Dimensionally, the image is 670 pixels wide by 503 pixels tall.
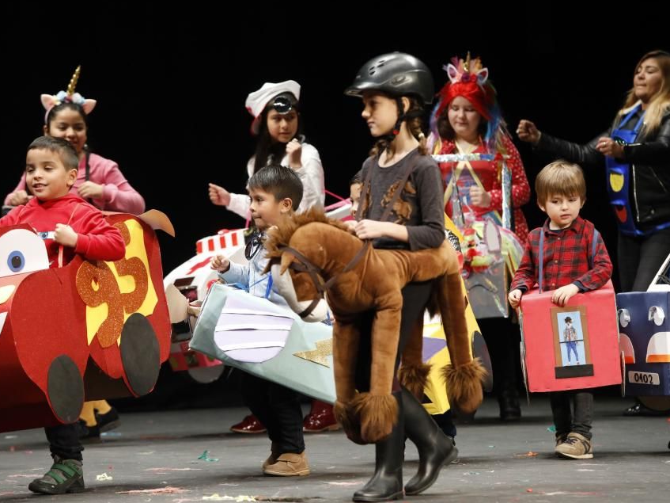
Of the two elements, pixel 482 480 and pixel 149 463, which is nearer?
pixel 482 480

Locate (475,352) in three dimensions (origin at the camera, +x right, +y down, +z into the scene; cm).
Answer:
(50, 36, 822)

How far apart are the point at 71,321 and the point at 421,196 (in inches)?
44.4

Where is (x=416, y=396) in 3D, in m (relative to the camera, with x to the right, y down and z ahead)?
(0.22, 0.40, 6.30)

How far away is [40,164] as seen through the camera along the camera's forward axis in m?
6.99

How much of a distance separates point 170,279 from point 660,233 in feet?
7.15

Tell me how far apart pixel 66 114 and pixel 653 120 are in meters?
2.54

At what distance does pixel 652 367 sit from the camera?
314 inches

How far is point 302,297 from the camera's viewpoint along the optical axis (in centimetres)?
570

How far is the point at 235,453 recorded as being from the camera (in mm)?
8814

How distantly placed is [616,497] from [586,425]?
205 centimetres

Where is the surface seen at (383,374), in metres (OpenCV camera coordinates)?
(0.12, 0.31, 5.75)

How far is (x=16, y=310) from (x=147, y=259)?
1146 millimetres

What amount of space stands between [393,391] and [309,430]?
4504mm

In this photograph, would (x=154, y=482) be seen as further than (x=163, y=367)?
No

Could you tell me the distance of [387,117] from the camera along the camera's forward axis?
6.16 meters

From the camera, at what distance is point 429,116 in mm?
11288

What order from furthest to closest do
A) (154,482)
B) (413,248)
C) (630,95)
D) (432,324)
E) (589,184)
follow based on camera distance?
(589,184)
(630,95)
(432,324)
(154,482)
(413,248)

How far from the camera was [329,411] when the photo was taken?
10.5m

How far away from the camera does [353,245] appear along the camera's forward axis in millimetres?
5695

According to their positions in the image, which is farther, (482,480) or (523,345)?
(523,345)

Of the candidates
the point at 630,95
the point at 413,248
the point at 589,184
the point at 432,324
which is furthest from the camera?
the point at 589,184

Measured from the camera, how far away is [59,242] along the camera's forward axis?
6566 mm
